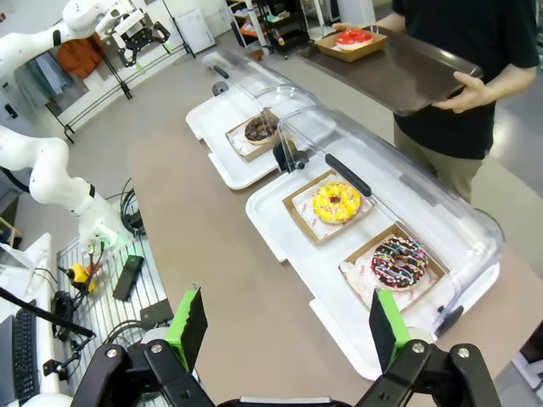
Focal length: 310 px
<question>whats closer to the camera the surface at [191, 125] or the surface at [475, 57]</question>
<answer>surface at [475, 57]</answer>
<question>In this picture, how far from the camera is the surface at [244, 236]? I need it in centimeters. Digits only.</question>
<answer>64.4</answer>
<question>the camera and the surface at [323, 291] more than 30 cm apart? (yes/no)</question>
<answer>yes</answer>
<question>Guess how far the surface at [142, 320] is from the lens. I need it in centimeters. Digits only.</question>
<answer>74.6</answer>
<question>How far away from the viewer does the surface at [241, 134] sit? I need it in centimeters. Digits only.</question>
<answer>82.0</answer>
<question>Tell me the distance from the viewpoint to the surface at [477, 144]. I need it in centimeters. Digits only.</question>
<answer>68.4</answer>
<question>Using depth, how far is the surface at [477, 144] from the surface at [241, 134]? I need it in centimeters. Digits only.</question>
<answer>64.8</answer>
